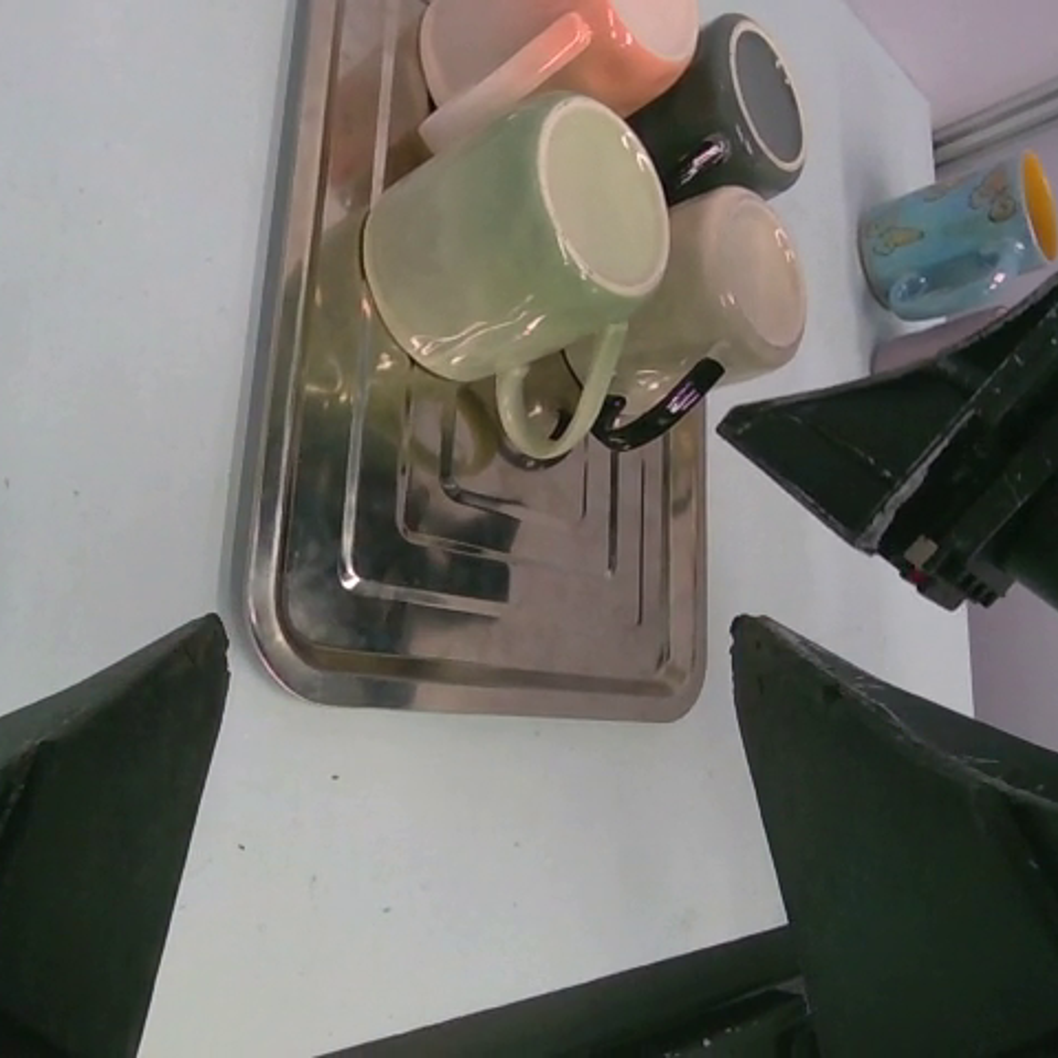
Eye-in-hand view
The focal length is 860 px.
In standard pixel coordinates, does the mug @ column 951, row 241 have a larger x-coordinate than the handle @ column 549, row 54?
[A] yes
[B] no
[A]
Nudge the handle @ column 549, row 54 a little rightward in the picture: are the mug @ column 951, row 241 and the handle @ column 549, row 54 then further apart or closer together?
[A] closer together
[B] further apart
[A]
